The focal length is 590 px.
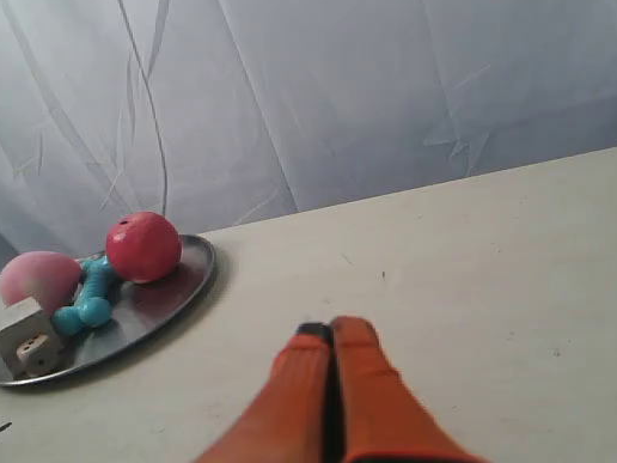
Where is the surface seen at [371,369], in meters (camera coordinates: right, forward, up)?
(0.010, 0.095, -0.022)

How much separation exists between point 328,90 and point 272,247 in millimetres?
246

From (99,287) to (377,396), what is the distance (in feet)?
2.077

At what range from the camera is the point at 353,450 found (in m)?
0.076

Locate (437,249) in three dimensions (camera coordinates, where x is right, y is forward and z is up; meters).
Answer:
(0.123, 0.560, -0.017)

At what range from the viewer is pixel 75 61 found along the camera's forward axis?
33.04 inches

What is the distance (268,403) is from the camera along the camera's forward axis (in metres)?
0.085

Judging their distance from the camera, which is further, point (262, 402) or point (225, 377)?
point (225, 377)

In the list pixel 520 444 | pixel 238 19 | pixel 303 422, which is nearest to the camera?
pixel 303 422

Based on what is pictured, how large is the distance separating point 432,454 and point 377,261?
19.85 inches

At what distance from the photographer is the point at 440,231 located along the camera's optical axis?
58.7 cm

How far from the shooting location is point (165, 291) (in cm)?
65.1

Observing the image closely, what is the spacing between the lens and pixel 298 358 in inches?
3.88

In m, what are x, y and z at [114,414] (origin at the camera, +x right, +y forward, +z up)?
(-0.155, 0.489, -0.146)

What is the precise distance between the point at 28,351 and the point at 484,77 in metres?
0.593

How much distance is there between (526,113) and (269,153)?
356 mm

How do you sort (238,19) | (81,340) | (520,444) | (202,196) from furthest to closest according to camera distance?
(202,196) → (238,19) → (81,340) → (520,444)

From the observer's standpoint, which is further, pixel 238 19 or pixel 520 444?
pixel 238 19

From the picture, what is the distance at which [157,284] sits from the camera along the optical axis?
0.672 m

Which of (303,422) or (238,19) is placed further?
(238,19)

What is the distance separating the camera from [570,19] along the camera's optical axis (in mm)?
680

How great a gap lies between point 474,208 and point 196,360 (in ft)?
1.029

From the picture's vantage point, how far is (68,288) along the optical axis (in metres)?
0.683
